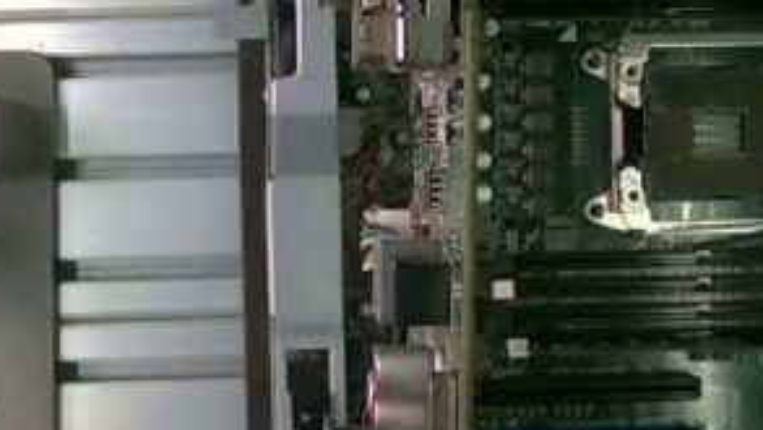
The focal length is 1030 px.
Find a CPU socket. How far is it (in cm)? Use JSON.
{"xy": [717, 113], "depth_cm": 38.6}
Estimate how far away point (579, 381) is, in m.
0.386
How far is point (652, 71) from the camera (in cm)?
38.4
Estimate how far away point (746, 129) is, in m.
0.386
